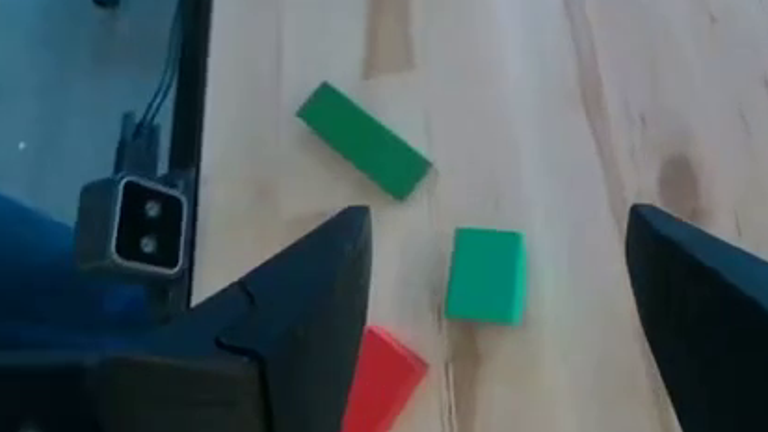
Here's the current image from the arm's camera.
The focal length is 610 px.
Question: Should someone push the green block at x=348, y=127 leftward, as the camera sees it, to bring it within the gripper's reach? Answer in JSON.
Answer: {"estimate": "no"}

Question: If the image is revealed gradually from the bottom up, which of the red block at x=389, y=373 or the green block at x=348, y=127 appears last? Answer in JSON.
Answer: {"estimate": "the green block"}

